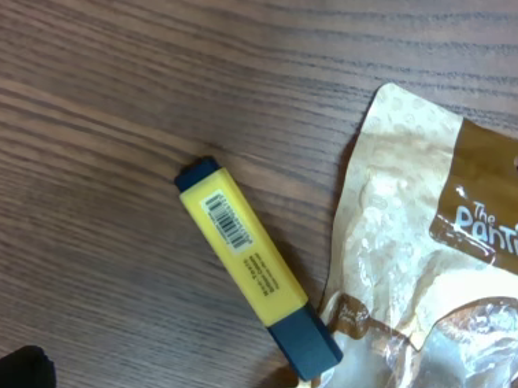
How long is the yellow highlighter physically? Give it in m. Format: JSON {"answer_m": 0.116}
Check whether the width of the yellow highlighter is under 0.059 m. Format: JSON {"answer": true}
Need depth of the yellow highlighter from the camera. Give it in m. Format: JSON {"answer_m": 0.203}
